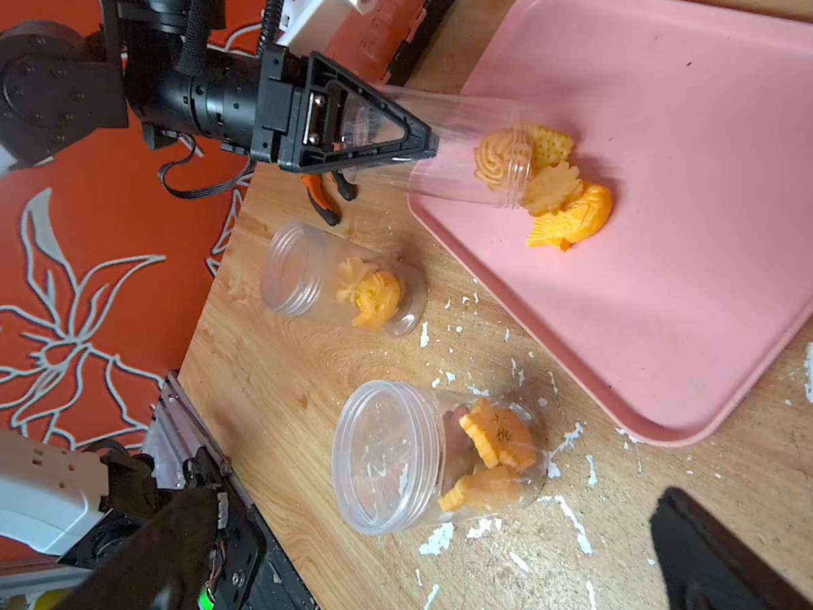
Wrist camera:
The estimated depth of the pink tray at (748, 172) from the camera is 253 millimeters.
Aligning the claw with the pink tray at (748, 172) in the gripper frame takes 173 millimeters right and 12 millimeters up.
